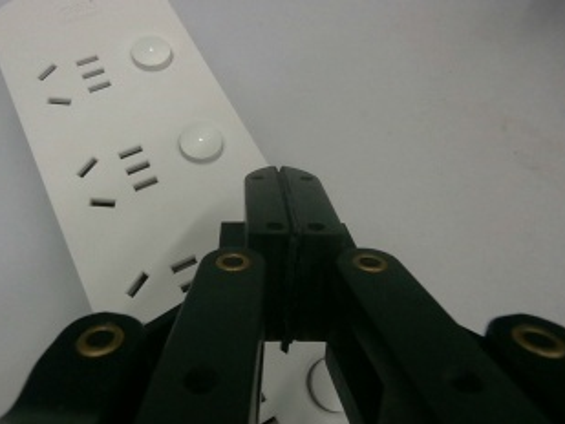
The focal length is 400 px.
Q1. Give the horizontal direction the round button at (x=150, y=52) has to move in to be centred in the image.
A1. right

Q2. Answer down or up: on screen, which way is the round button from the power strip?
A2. up

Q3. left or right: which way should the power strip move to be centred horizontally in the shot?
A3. right

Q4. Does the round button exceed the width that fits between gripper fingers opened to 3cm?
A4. nope

